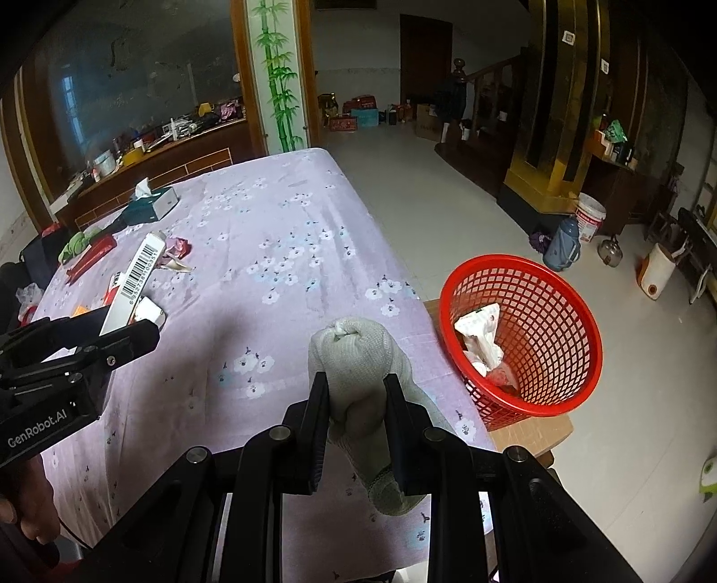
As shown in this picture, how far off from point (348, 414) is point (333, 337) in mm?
31

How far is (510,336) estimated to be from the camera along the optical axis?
1.237 ft

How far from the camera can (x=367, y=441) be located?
10.3 centimetres

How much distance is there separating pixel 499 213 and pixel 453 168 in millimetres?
911

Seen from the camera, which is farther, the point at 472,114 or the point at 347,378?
the point at 472,114

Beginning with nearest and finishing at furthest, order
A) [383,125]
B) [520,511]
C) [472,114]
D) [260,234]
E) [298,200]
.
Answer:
[520,511]
[260,234]
[298,200]
[472,114]
[383,125]

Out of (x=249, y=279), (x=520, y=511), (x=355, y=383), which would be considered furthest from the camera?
(x=249, y=279)

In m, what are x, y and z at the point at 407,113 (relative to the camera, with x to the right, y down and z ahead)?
(0.871, -3.184, 3.579)

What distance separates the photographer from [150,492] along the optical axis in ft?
0.148

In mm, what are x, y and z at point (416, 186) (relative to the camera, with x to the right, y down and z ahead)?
(527, -1033, 2114)

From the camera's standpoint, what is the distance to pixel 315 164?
0.607 meters

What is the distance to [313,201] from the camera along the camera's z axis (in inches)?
18.76

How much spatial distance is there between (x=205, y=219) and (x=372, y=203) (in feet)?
5.401

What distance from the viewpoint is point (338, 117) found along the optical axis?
3.447 metres

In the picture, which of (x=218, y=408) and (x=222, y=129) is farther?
(x=222, y=129)

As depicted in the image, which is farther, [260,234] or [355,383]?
[260,234]

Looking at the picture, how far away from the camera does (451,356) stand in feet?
0.768

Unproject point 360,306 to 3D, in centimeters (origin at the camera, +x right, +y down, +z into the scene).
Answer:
(0.7, -0.4, 30.2)

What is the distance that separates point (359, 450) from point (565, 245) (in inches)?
69.29

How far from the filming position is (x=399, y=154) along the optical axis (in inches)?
104.90

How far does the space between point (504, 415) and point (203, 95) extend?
4.225m

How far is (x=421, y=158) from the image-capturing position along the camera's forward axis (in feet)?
8.506

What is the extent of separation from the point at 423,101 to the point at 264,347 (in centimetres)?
477.7
